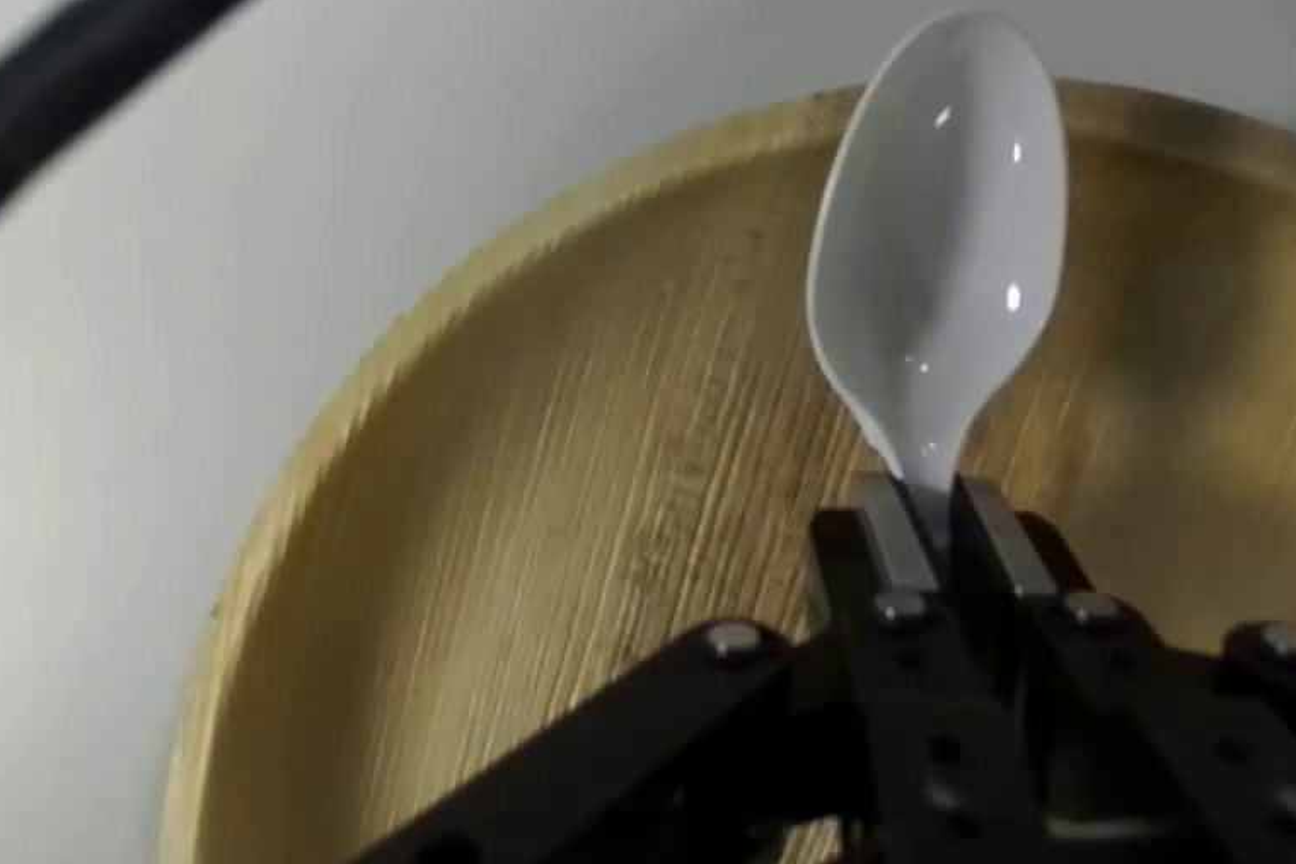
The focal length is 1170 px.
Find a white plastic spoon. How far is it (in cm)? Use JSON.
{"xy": [947, 227], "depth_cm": 16.9}
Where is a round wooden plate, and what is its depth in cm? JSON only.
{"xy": [512, 570], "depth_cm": 21.0}
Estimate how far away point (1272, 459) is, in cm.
20.6
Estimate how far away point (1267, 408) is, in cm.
20.5
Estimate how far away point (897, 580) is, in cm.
13.2
